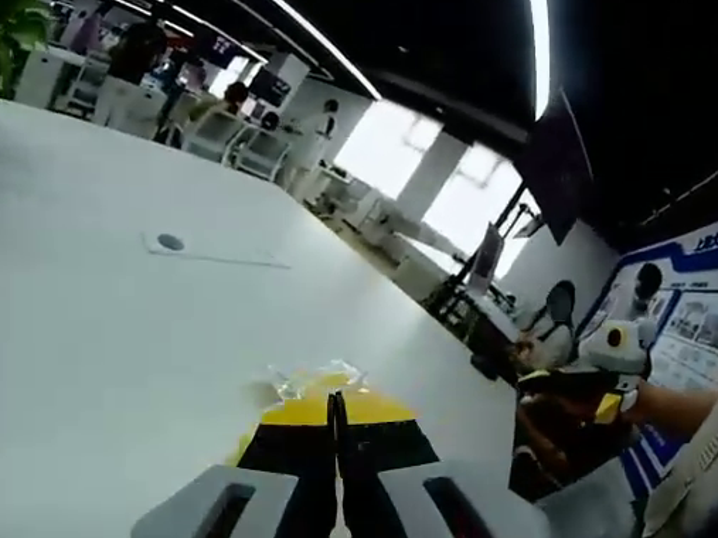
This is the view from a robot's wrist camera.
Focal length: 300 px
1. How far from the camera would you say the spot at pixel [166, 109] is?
95.8 in
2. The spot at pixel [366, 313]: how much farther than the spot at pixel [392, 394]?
7.9 in
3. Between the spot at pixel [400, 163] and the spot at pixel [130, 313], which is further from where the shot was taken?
The spot at pixel [400, 163]
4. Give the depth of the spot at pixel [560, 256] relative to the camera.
153.8 in
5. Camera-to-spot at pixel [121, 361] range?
7.4 in
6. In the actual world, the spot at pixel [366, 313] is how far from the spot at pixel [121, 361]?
18.9 in
